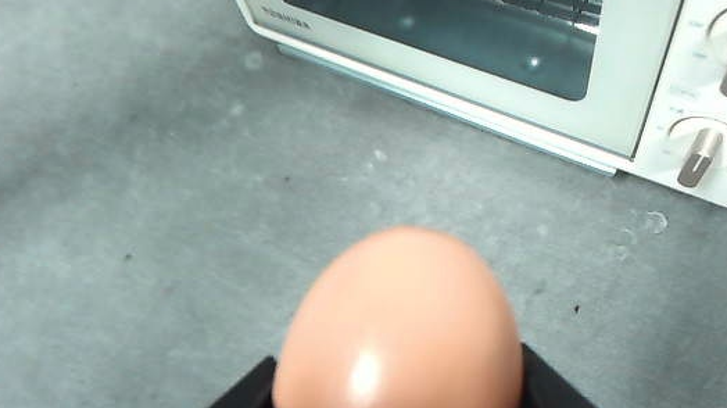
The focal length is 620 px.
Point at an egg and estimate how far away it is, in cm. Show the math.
Pixel: (398, 380)
Endpoints: (272, 391), (520, 391)
Apparent span = 520 − 272 = 248 px
Actual span ≈ 3.9 cm
Distance = focal length × actual span / apparent span = 620 × 3.9 / 248 = 9.8 cm
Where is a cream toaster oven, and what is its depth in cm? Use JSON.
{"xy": [633, 31], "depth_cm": 29.0}
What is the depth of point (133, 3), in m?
0.558
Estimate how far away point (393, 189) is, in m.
0.428
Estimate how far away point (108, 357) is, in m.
0.403
